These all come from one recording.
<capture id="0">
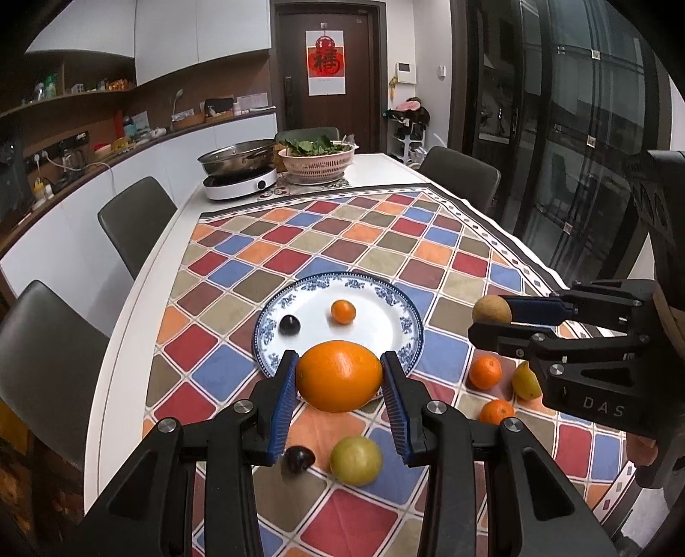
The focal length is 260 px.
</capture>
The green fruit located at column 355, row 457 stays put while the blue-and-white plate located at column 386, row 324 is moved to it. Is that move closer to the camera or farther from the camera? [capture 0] Closer.
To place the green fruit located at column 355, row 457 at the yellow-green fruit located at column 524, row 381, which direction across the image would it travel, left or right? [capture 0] Right.
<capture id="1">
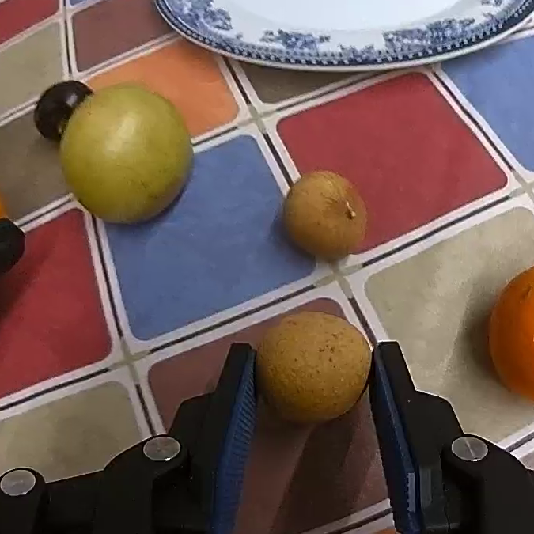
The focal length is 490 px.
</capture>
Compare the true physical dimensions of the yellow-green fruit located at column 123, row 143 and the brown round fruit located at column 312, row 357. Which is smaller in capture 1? The brown round fruit.
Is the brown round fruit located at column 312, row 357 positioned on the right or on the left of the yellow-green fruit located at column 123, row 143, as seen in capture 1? Right.
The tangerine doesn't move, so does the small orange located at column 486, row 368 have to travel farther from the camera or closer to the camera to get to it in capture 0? Closer.
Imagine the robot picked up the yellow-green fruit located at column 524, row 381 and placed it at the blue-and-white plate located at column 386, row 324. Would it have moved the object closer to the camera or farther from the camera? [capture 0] Farther.
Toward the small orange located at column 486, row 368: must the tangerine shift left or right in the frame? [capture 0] Right.
